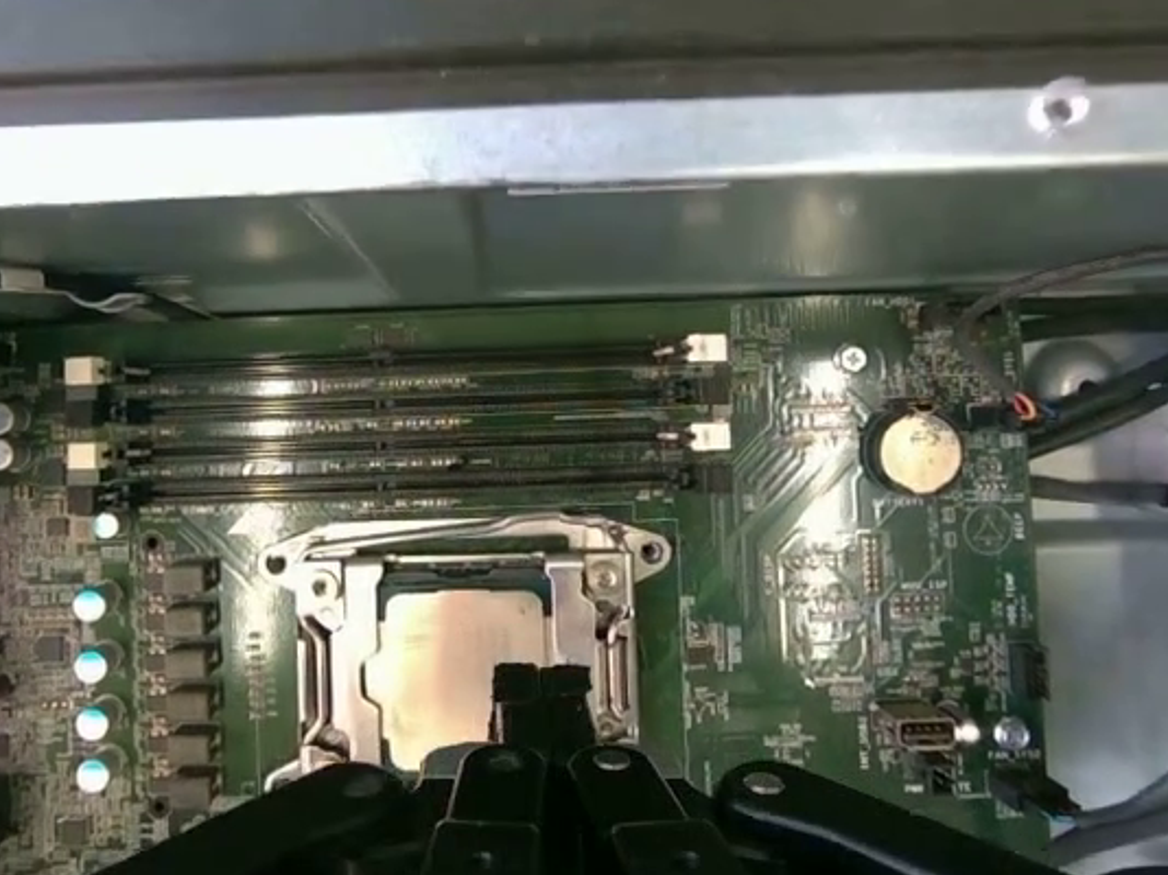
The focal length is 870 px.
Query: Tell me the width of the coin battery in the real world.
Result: Approximately 2.4 centimeters
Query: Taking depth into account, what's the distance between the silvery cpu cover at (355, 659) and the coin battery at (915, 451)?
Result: Approximately 14.6 centimeters
